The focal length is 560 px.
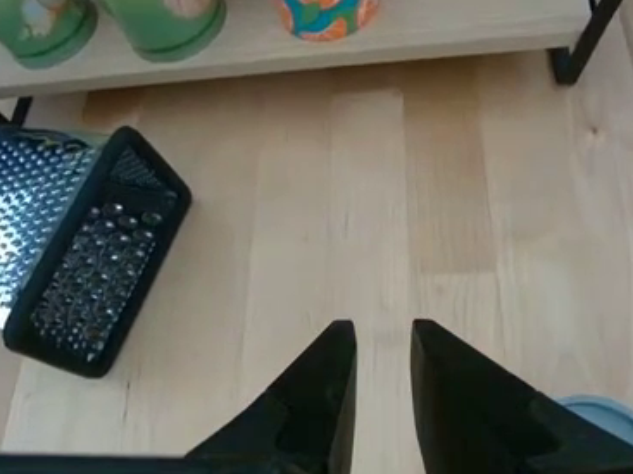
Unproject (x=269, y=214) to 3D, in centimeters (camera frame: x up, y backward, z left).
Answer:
(1.4, -34.7, 2.9)

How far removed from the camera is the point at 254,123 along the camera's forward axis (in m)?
0.380

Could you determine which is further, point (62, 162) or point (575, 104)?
point (575, 104)

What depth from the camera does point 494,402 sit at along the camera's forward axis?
7.1 cm

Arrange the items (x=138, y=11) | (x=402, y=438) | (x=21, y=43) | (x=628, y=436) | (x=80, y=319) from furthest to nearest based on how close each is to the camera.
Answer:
(x=21, y=43) → (x=138, y=11) → (x=80, y=319) → (x=402, y=438) → (x=628, y=436)

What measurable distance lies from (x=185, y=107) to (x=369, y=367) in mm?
227

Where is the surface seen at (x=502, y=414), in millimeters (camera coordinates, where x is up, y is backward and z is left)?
(-22, -67, -23)

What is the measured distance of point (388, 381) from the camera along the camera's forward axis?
28.9cm

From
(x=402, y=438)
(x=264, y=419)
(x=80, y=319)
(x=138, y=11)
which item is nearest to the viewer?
(x=264, y=419)

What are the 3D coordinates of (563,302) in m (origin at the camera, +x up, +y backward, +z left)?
(-0.034, -0.288, -0.129)

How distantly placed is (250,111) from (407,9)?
12.3cm

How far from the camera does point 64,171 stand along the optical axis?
296mm

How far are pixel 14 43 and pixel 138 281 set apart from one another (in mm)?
176

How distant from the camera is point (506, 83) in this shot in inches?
13.87

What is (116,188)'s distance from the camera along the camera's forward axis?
30.0cm

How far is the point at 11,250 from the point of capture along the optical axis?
28.4 cm

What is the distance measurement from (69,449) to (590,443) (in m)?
0.315

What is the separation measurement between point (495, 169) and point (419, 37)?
8.9cm

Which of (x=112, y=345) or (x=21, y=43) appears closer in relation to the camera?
(x=112, y=345)

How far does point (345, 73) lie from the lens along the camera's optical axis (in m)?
0.383

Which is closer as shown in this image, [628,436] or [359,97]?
[628,436]

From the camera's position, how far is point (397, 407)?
283 millimetres

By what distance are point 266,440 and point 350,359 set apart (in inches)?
1.06
